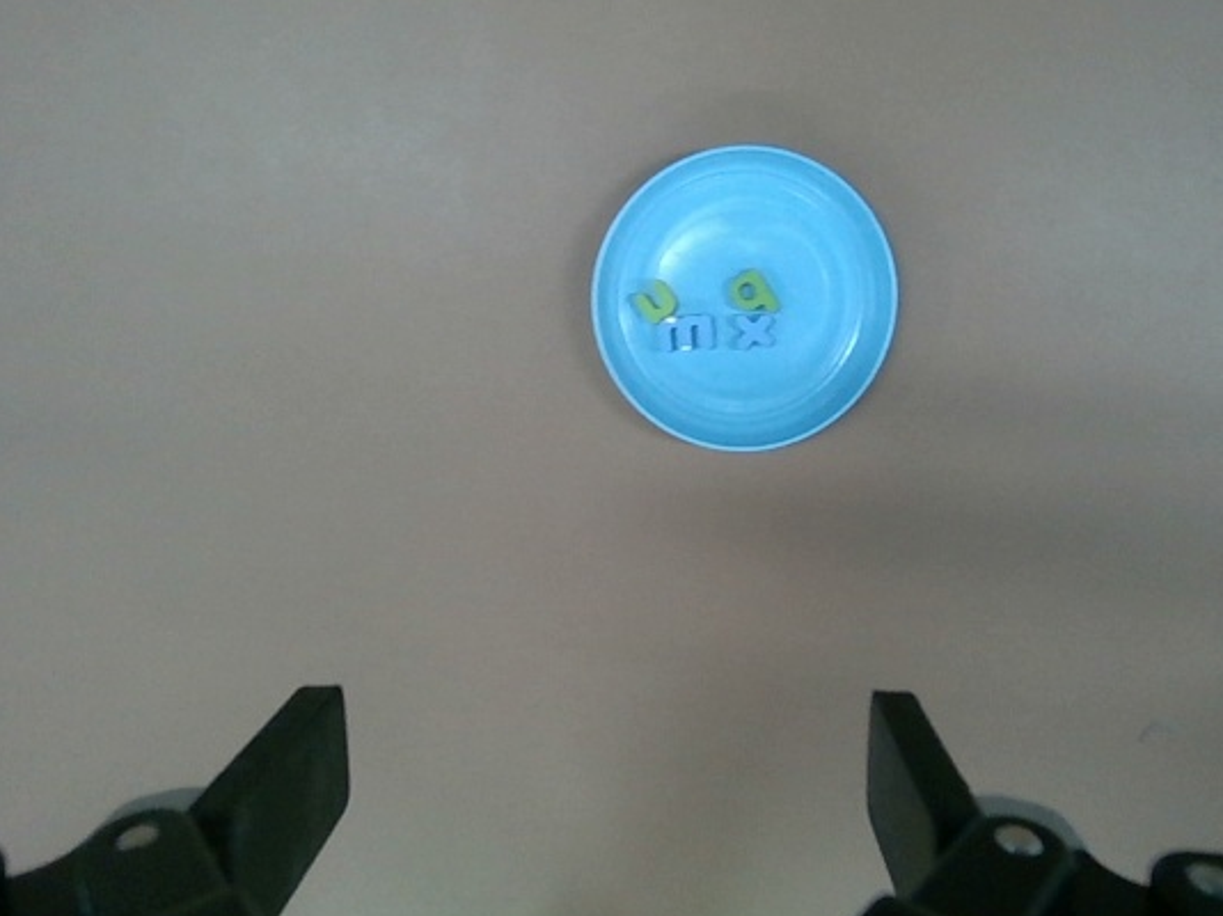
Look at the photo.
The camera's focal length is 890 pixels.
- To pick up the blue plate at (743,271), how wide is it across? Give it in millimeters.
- 200 millimeters
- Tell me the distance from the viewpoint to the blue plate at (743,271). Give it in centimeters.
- 60 centimeters
